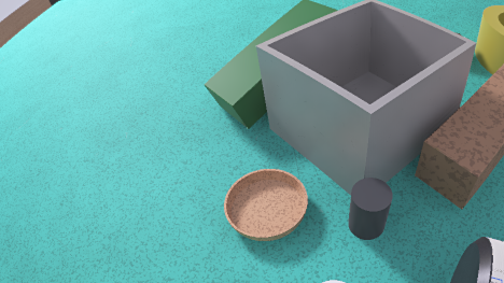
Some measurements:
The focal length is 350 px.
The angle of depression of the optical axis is 43 deg.
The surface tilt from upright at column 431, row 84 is 0 deg.
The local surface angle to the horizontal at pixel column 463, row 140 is 0 deg.
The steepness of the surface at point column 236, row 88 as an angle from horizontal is 17 deg.
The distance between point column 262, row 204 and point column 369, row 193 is 3.0 inches.
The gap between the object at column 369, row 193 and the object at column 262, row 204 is 1.1 inches.
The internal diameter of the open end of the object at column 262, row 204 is 2.1 inches.
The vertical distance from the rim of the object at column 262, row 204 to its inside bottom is 0.3 inches.
